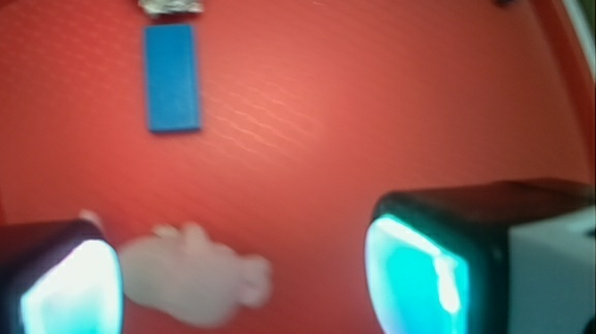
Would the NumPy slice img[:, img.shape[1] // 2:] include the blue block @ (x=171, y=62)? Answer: No.
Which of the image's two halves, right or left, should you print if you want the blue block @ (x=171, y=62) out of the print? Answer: Right.
